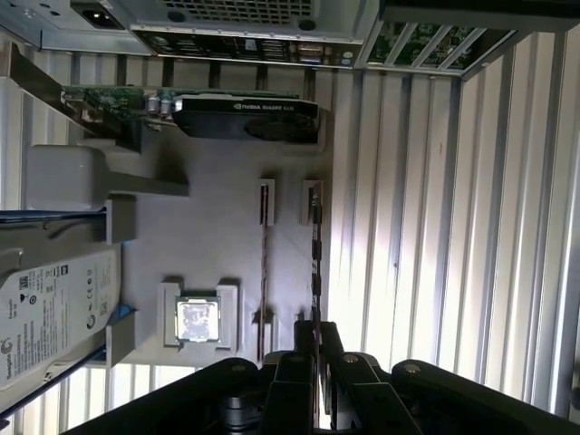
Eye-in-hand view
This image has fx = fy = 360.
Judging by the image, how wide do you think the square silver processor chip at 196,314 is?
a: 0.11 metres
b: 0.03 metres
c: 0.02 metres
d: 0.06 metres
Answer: b: 0.03 metres
